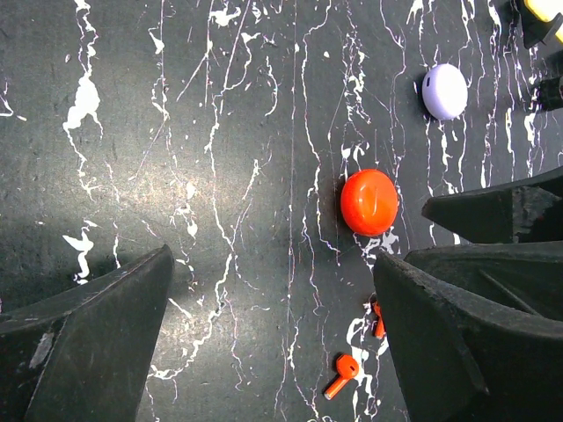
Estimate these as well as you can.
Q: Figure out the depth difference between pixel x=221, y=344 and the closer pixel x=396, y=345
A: 85 millimetres
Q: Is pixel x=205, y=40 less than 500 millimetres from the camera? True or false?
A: true
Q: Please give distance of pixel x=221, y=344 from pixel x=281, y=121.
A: 147 millimetres
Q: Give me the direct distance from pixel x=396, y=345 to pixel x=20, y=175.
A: 176 millimetres
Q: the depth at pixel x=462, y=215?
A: 237 millimetres
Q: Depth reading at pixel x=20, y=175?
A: 157 millimetres
